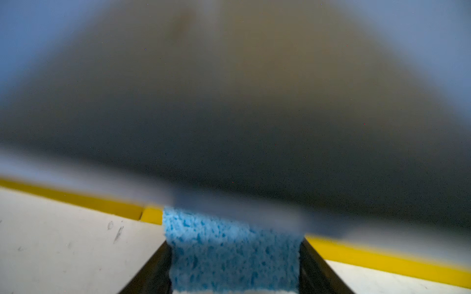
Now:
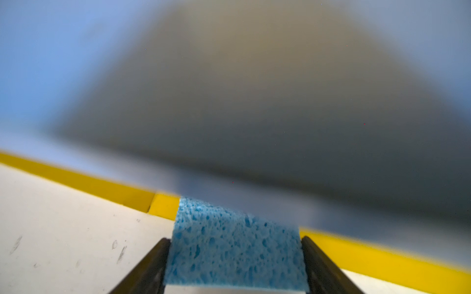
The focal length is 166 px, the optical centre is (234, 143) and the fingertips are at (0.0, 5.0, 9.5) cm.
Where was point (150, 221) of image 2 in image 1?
[143, 227]
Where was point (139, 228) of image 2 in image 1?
[132, 235]
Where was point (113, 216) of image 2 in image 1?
[104, 224]
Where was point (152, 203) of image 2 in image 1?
[143, 211]
